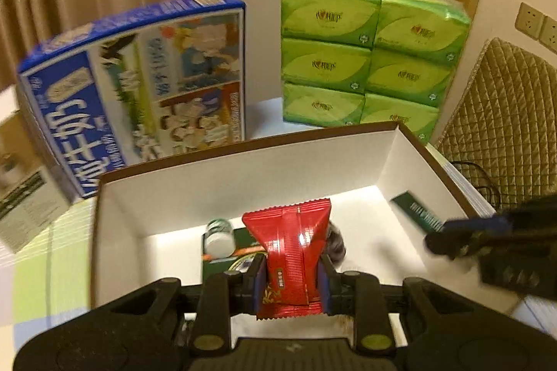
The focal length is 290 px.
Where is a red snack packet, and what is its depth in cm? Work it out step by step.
Position in the image: (291, 233)
Edges: (285, 206), (303, 315)
Size in the image = √((303 - 285)² + (315 - 206)²) = 110 px
True size ≈ 5.9 cm
Distance = focal length · true size / size in the image = 290 · 5.9 / 110 = 15.6 cm
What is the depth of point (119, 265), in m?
0.231
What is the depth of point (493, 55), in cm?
60.2
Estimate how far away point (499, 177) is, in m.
0.701
